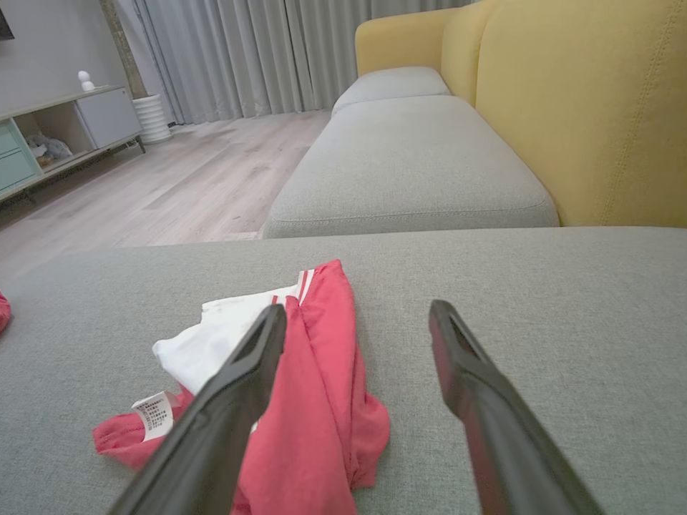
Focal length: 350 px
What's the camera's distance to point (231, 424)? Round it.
3 inches
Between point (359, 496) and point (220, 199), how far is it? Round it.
69 inches
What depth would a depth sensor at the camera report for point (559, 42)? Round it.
27 inches
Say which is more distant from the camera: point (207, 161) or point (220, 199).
point (207, 161)
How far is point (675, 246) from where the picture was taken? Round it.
16 inches
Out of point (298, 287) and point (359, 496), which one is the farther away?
point (298, 287)
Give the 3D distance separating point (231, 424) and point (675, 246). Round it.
21 inches
